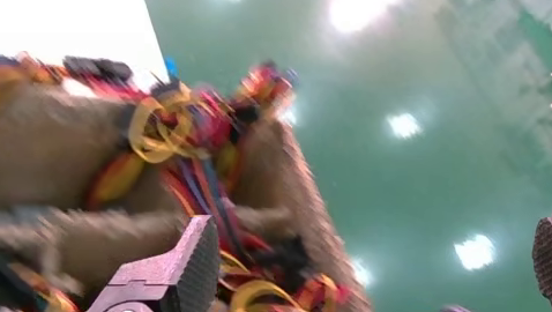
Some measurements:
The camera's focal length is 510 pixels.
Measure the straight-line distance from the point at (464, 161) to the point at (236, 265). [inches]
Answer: 88.1
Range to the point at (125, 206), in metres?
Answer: 0.389
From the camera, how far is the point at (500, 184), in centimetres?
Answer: 241.6
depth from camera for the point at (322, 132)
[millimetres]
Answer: 1988
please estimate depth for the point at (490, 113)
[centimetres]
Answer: 280.3
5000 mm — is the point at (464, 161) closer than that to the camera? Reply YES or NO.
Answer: YES
